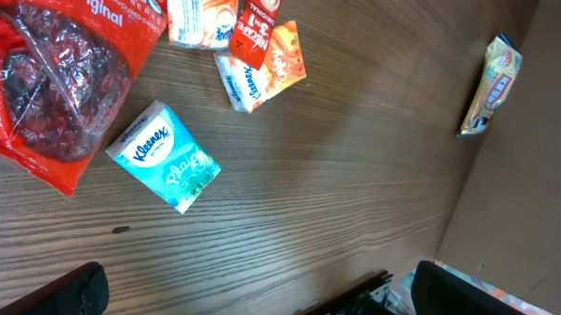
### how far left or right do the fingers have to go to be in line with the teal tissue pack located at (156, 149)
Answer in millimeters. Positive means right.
-70

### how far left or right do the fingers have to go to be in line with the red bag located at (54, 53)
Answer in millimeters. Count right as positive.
-93

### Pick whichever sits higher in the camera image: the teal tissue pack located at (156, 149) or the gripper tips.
The teal tissue pack located at (156, 149)

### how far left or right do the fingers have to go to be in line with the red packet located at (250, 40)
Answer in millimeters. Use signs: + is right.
-7

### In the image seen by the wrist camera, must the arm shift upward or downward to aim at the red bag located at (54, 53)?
up

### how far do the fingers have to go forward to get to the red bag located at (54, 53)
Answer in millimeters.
75

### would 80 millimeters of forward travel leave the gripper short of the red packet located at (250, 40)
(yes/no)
Yes

